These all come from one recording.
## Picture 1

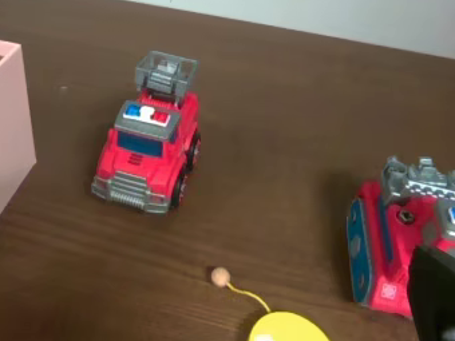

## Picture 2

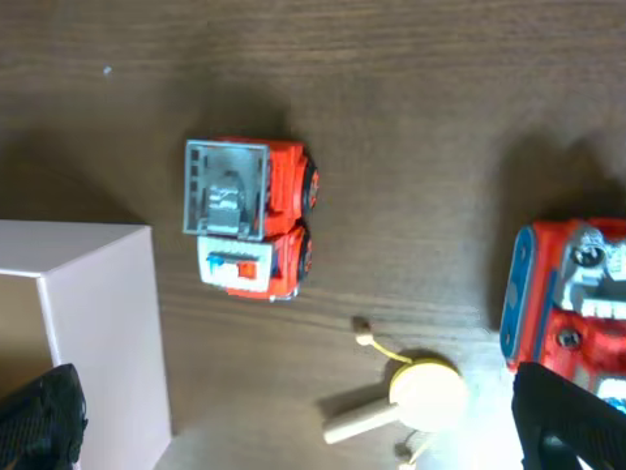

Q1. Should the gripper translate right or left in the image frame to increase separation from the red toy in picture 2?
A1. left

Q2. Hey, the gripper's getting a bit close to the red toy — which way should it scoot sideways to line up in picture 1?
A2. left

